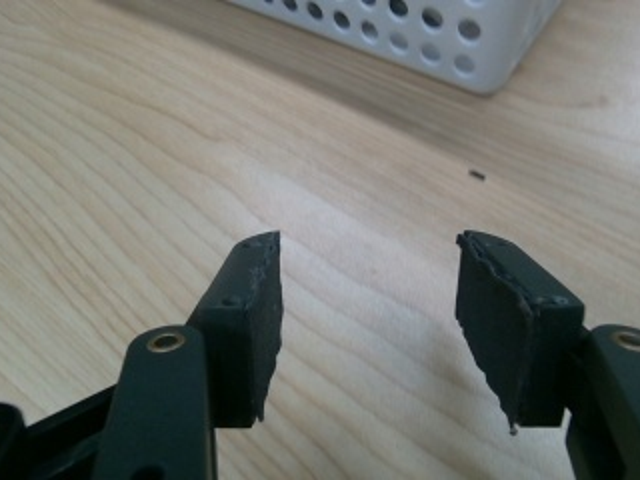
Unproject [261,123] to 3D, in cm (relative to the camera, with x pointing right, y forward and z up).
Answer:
(-2.5, 18.3, 4.9)

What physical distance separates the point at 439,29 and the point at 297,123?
0.064m

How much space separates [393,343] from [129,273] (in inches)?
3.86

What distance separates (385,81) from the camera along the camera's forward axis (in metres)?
0.183

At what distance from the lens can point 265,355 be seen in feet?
0.269

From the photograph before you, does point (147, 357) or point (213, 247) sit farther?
point (213, 247)

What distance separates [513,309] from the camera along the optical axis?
0.245 feet

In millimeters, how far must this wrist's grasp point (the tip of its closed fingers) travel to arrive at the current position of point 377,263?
34

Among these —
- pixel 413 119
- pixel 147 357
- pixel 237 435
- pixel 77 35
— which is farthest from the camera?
pixel 77 35

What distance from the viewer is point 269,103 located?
0.188m

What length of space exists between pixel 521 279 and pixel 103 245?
5.89 inches

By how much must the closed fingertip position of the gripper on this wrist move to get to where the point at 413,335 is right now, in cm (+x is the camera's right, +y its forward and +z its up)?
(1.6, 2.1, -2.1)

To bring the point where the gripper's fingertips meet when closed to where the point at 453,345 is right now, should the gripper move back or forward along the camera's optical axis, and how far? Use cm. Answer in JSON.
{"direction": "forward", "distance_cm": 1.8}

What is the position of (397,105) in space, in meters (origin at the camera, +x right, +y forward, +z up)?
(0.031, 0.176, 0.055)

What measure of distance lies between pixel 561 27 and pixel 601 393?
17.7 cm

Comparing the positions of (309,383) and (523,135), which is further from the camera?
(523,135)

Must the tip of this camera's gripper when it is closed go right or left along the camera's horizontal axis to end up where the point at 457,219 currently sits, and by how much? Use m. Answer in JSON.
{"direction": "right", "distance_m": 0.035}

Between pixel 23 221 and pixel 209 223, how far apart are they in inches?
3.20

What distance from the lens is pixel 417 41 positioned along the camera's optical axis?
6.43 inches

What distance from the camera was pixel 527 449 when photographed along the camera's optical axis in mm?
114

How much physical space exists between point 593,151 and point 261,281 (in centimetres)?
13.5

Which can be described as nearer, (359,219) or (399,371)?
(399,371)

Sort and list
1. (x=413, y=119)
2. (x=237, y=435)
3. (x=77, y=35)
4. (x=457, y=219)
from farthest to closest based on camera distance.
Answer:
(x=77, y=35) → (x=413, y=119) → (x=457, y=219) → (x=237, y=435)

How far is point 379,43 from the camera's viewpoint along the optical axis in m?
0.176

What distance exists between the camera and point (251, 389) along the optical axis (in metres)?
0.075

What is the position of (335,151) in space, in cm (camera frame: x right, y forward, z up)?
(0.6, 17.0, 3.5)

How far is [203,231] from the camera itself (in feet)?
0.534
